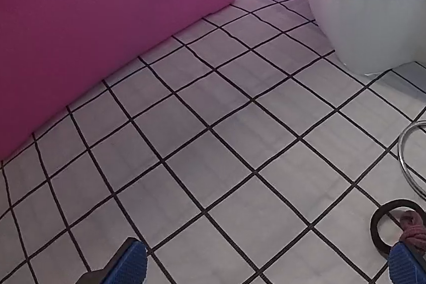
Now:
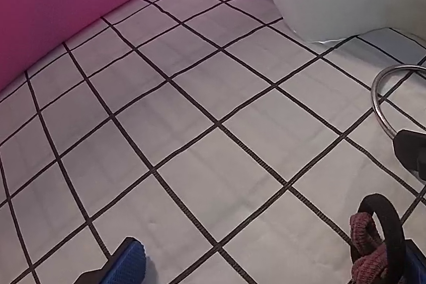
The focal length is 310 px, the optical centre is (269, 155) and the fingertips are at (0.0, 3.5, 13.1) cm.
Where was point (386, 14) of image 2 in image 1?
[415, 53]
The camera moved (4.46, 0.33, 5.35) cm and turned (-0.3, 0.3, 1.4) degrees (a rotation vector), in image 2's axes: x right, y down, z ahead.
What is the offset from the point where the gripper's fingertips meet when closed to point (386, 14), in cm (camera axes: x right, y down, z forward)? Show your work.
Match in image 1: (415, 53)
Lens distortion: significant, but it mostly cancels in the depth
Corrected for the turn = (415, 53) rotated by (0.3, -0.3, -1.4) degrees = (411, 48)
Parallax in y = 48 − 14 = 34 px
Pixels from centre = 48 − 155 = -107 px
Depth = (focal length × move down − pixels from centre × move ahead) ÷ parallax = (310 × 0.33 − (-107) × 5.35) ÷ 34 = (102.3 − (-572.45)) ÷ 34 = 674.75 ÷ 34 = 19.8 cm
Right of the camera ≈ 8.5 cm
Down from the camera ≈ -10.3 cm
From the fingertips = (right, down, depth) − fingertips = (8.5, -10.3, 19.8) − (0.0, 3.5, 13.1) = (8.5, -13.8, 6.7) cm
Between the fingers? no
